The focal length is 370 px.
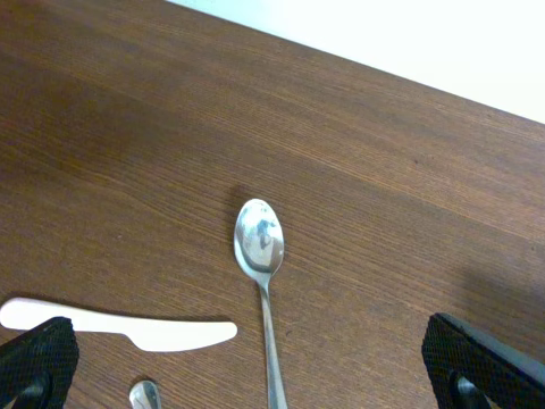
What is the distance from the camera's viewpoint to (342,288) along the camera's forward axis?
12.00 inches

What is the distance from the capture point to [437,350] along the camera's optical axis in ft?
0.30

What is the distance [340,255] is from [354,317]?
52 millimetres

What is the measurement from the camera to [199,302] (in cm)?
28.8

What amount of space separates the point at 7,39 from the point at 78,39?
78mm

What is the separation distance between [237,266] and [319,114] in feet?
0.60

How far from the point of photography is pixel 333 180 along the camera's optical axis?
35.0 cm

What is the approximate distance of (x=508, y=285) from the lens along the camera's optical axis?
320 millimetres

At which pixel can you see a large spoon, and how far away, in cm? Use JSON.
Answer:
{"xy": [260, 245], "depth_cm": 29.6}

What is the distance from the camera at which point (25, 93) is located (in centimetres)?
36.0

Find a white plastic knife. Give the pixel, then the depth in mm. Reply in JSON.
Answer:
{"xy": [116, 324], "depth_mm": 272}

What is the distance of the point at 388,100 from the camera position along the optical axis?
0.40m

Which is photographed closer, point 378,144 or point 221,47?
point 378,144

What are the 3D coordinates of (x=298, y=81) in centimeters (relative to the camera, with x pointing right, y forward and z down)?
(2.7, 40.0, -13.3)

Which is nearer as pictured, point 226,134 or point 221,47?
point 226,134

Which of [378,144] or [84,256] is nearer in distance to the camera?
[84,256]

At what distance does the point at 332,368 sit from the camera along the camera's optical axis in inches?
10.89

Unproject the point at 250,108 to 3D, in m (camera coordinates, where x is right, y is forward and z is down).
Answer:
(-0.023, 0.378, -0.098)

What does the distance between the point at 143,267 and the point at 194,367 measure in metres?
0.09
